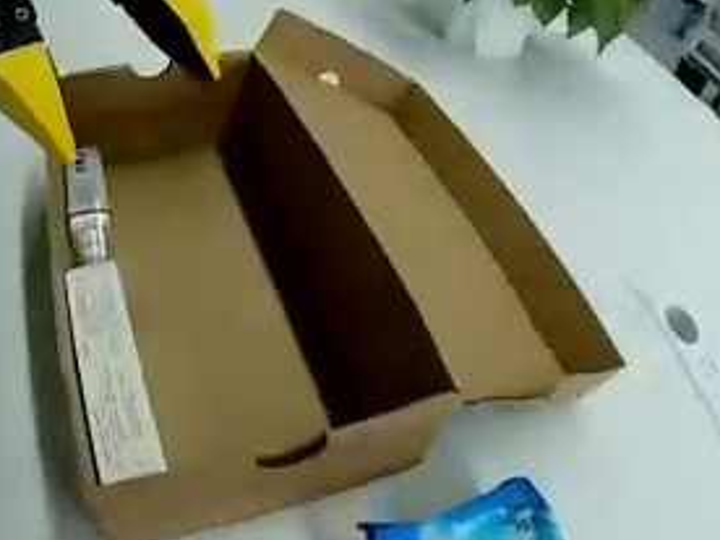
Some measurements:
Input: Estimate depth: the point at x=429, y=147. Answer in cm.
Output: 45.2 cm
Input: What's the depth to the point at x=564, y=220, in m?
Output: 0.480 m
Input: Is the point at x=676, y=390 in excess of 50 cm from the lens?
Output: no
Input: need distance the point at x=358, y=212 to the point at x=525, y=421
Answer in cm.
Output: 16.8 cm
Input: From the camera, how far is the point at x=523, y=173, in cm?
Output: 51.1 cm
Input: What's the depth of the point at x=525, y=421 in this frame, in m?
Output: 0.327 m
